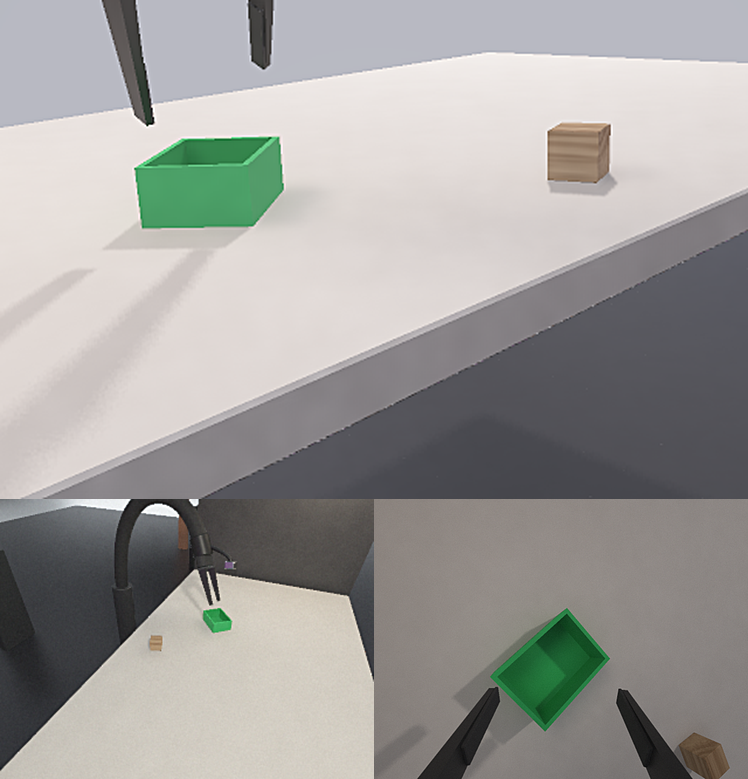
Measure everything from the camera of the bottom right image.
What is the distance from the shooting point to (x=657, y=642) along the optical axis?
251mm

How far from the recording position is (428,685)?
0.16 meters

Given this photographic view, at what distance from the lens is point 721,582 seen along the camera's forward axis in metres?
0.30

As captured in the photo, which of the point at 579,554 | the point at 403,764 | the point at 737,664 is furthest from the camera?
the point at 737,664

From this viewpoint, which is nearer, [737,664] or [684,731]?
[684,731]

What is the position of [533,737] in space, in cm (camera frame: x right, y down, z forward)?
(-3.1, 11.0, 18.9)

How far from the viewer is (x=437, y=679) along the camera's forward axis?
16.7cm

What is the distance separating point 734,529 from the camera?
0.33 m

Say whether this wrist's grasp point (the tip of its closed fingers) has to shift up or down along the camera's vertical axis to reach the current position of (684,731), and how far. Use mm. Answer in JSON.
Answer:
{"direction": "down", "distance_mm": 98}

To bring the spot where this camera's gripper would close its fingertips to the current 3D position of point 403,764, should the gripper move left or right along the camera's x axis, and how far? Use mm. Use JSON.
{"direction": "left", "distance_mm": 142}

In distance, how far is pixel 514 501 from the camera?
0.667 feet

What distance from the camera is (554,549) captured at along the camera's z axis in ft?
0.70

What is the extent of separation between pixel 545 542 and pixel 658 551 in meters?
0.18

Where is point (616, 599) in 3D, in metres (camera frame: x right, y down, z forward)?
(0.077, -0.055, 0.235)

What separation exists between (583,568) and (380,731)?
0.27m

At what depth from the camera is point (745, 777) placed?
0.28m

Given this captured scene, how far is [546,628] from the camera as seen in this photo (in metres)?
0.16

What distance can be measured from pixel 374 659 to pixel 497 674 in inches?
4.54

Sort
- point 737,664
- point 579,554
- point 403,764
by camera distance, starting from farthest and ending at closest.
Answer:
1. point 737,664
2. point 579,554
3. point 403,764

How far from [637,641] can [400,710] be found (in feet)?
0.91

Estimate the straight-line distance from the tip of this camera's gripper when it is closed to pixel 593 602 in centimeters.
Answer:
14.4

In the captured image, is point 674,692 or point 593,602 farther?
point 674,692

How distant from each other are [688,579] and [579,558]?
0.636ft

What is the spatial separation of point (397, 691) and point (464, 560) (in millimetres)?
145

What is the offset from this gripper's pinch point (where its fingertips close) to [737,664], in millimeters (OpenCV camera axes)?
(315, 4, 179)

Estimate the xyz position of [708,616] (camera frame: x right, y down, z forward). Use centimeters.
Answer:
(25.0, -3.8, 28.6)
